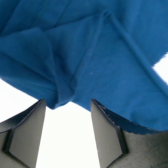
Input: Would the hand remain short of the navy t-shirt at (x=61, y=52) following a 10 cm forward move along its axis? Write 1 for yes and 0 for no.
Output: 0
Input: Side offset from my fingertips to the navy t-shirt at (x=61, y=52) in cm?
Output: left by 0.8 cm
